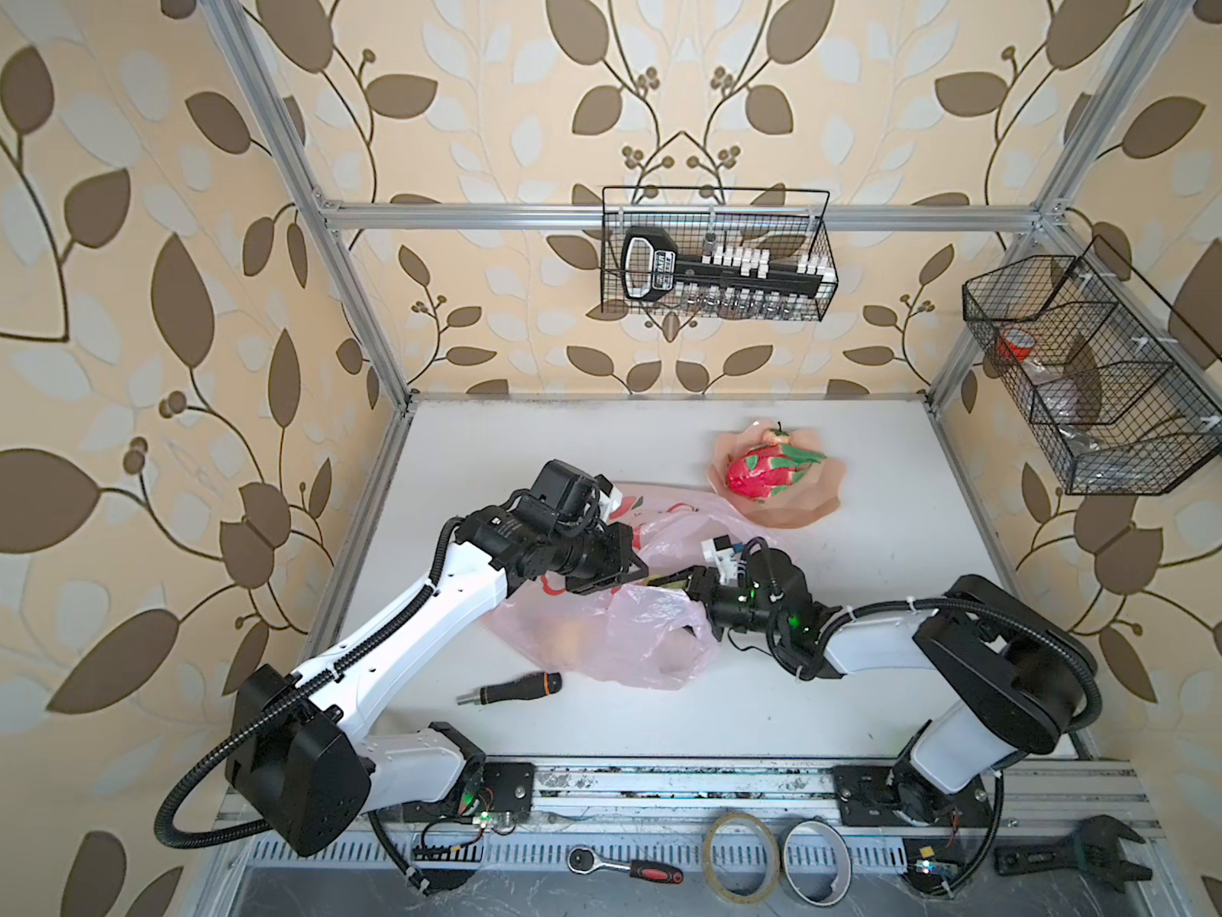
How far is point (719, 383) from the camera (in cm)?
123.6
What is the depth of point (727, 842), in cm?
72.1
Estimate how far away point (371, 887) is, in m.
0.69
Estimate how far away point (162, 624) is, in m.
0.67
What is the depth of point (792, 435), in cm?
109.2
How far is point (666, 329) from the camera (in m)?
1.13
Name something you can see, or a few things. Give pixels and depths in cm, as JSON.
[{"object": "red-capped plastic bottle", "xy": [1067, 372], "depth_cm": 84.0}, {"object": "grey tape roll", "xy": [842, 850], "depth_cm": 71.5}, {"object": "clear tape roll", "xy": [771, 838], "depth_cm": 68.4}, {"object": "black socket set holder", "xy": [654, 267], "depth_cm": 85.6}, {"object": "black adjustable wrench", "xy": [1091, 849], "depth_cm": 70.7}, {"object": "black orange screwdriver", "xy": [544, 683], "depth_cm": 81.9}]
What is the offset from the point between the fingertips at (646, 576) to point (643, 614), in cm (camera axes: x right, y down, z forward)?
-0.5, 3.6, -5.4
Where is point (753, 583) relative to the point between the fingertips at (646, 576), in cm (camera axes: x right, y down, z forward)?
13.1, -0.5, -6.4
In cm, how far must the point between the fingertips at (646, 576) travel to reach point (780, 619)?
18.1
